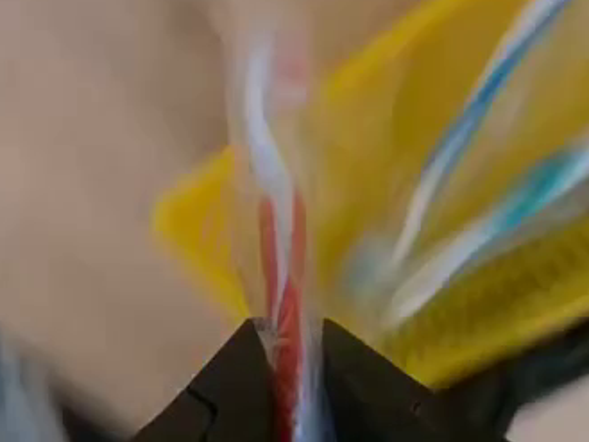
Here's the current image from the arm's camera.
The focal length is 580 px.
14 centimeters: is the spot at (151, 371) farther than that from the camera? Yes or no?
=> Yes
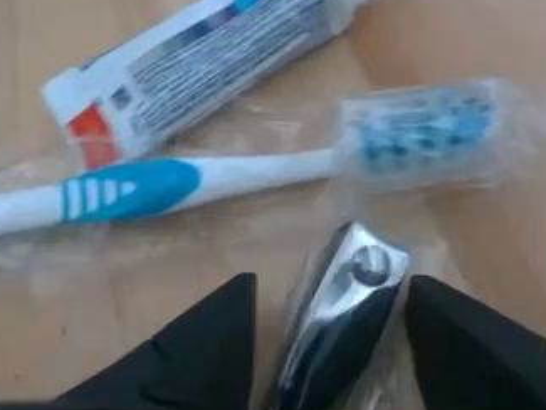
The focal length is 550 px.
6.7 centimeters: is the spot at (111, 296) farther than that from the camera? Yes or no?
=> Yes
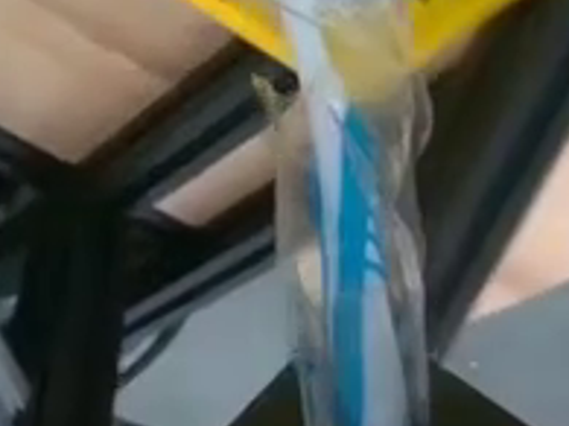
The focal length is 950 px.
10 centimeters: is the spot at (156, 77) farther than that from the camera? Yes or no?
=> Yes
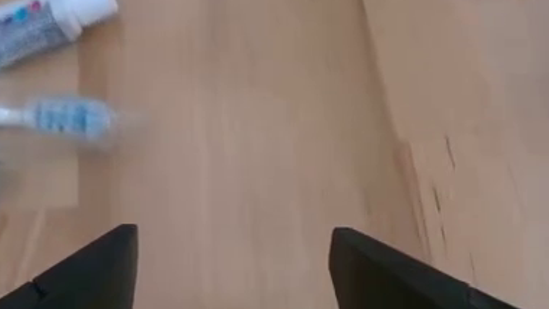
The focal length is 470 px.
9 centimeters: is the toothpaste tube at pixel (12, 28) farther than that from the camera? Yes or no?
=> Yes
